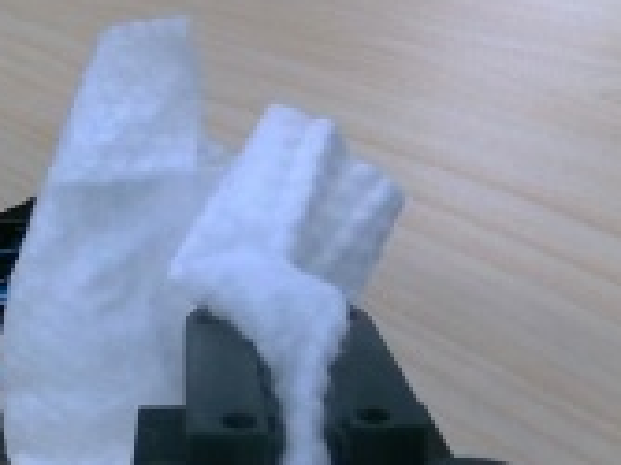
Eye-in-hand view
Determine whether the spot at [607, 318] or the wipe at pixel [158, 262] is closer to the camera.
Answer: The wipe at pixel [158, 262].
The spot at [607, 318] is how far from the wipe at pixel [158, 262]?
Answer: 4.9 in.
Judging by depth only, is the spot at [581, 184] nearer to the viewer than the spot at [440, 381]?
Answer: No.
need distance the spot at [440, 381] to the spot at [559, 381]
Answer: 0.9 in.
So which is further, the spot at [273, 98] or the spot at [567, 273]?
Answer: The spot at [273, 98].
